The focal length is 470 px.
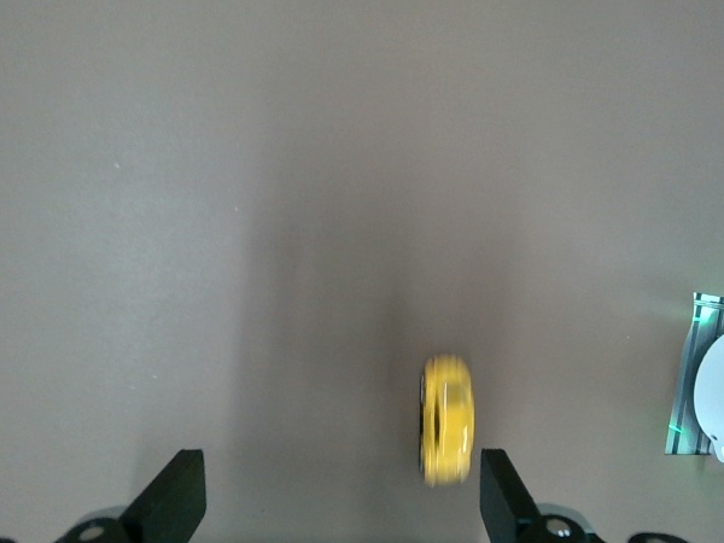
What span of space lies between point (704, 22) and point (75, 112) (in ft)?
2.070

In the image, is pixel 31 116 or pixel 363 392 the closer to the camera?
pixel 31 116

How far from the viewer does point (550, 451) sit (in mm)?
488

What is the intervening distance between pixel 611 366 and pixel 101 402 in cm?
49.7

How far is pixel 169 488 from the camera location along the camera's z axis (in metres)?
0.126

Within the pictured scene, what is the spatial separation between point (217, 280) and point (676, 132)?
50.9 cm

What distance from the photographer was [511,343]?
1.528 ft

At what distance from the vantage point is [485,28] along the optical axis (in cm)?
43.9

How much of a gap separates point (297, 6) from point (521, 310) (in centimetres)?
34.5

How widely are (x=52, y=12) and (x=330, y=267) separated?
0.905ft

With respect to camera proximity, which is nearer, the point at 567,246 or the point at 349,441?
the point at 349,441

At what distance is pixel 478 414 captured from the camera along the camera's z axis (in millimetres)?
460

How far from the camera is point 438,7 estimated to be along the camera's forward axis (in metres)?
0.425

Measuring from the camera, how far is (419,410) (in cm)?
44.2

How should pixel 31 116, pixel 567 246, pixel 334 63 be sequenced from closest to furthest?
pixel 31 116 < pixel 334 63 < pixel 567 246

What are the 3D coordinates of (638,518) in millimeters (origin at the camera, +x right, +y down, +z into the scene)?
(325, 289, 529)

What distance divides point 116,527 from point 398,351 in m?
0.339

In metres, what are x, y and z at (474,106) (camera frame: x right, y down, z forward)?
(0.106, -0.155, 0.440)

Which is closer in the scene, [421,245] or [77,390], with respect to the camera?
[77,390]

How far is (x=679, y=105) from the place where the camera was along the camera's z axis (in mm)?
508

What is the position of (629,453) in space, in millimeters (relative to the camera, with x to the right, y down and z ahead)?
(306, 208, 518)

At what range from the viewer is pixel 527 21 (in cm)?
45.1

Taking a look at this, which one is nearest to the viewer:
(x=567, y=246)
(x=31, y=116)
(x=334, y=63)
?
(x=31, y=116)
